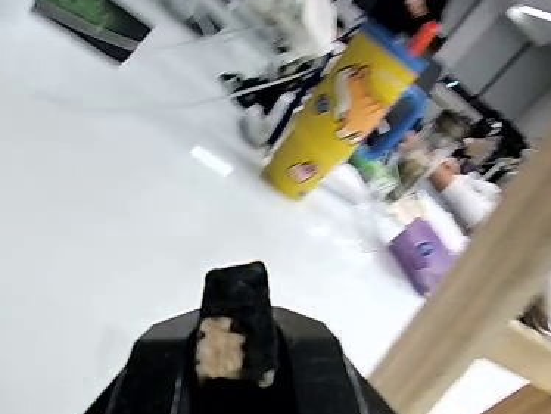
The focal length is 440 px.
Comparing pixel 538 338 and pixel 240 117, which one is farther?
pixel 240 117

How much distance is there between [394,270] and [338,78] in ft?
0.89

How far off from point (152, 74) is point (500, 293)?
0.55 metres

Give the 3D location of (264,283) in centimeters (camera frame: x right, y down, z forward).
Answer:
(-0.2, 1.5, 8.4)

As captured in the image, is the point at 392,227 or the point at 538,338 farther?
the point at 392,227

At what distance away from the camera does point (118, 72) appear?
567 mm

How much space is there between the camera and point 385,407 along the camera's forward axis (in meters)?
0.06

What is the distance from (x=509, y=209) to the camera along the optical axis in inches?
8.21

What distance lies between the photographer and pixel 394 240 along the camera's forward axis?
71.4 centimetres

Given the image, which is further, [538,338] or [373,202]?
[373,202]

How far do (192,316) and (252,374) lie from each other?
2.4cm

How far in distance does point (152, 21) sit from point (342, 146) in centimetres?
46.3

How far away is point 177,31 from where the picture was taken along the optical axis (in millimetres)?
891

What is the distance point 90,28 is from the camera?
617 mm

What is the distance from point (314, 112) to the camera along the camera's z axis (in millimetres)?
564

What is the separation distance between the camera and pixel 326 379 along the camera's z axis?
0.06 meters

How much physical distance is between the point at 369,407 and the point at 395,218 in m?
0.82

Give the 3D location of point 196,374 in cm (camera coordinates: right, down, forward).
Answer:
(-1.2, 2.5, 6.4)

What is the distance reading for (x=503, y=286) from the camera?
0.20 meters

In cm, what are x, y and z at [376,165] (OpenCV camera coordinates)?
(17.5, -6.8, 83.0)

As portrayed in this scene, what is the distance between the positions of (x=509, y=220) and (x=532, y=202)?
0.44 inches
